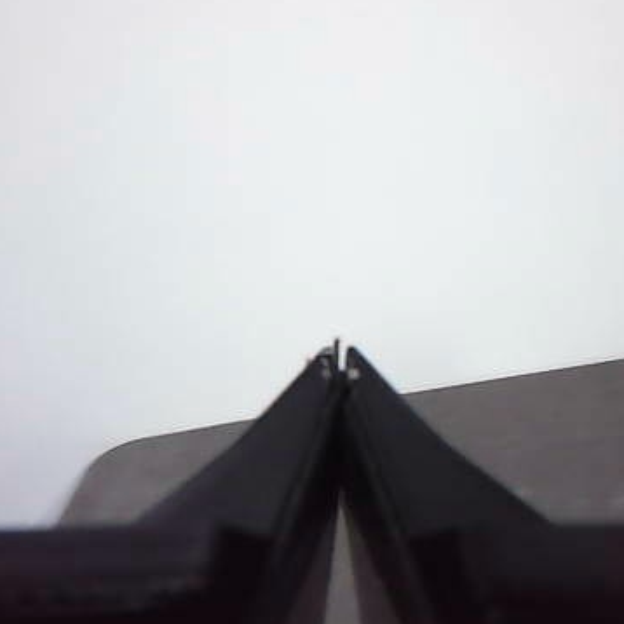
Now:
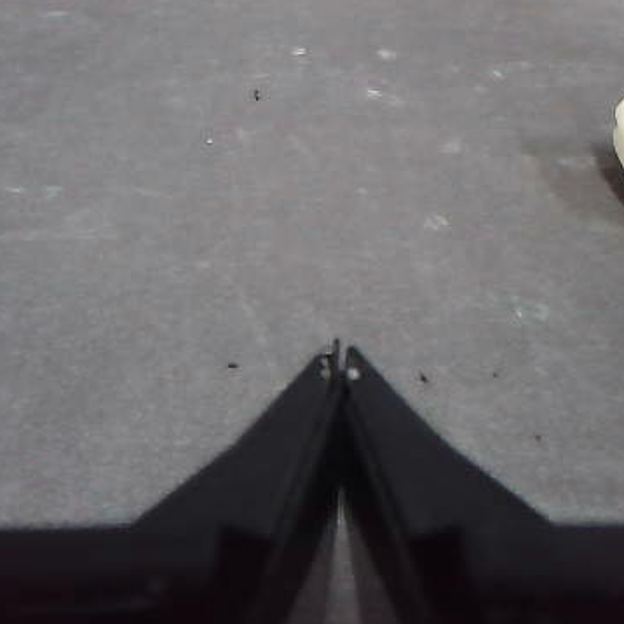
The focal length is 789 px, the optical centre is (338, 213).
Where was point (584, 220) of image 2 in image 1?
out of view
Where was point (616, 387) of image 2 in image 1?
out of view
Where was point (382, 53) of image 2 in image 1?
hidden
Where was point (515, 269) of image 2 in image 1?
out of view
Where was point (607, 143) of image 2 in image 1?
out of view
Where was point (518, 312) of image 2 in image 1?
out of view
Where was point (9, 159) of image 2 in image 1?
out of view
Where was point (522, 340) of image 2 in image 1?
out of view
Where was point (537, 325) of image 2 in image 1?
out of view
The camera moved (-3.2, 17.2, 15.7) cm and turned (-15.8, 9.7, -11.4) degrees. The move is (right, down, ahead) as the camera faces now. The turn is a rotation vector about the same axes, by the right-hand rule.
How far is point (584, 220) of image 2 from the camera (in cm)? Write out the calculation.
Match in image 1: out of view, so can't triangulate
Estimated depth ≈ 40.0 cm
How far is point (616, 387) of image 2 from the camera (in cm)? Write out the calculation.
Match in image 1: out of view, so can't triangulate
Estimated depth ≈ 30.0 cm
